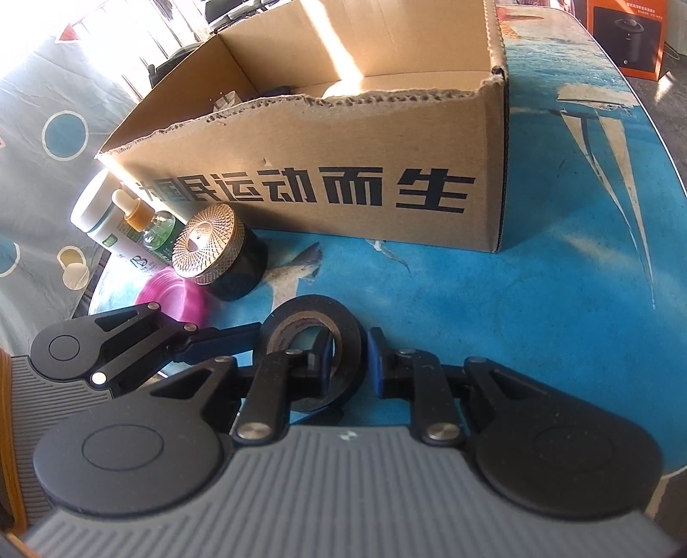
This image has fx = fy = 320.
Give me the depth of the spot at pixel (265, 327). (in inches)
Around 6.5 in.
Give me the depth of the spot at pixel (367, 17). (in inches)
Around 10.0 in.
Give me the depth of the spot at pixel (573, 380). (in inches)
Around 5.0 in.
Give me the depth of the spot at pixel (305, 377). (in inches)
Around 3.7 in.
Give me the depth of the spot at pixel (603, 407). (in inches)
Around 4.4 in.
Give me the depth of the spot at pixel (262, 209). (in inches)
Around 8.5 in.
